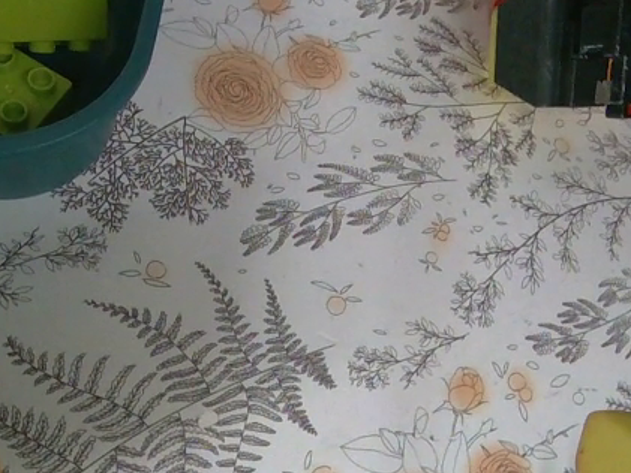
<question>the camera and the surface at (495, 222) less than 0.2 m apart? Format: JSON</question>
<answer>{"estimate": false}</answer>
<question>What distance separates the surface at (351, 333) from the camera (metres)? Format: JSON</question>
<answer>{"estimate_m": 0.237}</answer>
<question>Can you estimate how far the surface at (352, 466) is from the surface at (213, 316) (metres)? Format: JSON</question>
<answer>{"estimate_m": 0.077}</answer>
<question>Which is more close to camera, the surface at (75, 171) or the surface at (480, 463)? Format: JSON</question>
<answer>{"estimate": "surface at (75, 171)"}</answer>
